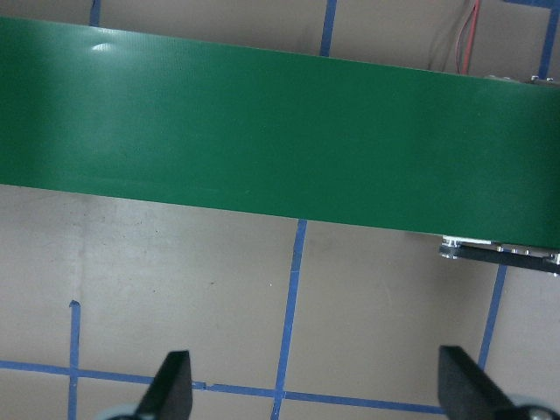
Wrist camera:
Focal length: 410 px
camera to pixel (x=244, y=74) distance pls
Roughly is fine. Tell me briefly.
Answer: 365 mm from the camera.
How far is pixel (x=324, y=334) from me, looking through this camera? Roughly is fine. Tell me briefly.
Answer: Somewhere near 482 mm.
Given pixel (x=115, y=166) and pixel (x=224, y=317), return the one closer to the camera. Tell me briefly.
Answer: That would be pixel (x=115, y=166).
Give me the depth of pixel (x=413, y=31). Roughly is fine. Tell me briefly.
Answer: Approximately 429 mm.
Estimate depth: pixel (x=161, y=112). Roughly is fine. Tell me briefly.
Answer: Looks like 370 mm.
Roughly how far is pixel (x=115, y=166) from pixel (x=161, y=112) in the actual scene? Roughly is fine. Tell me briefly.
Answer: Somewhere around 66 mm.
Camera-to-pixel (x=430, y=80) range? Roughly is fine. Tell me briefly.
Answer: 365 mm, roughly.
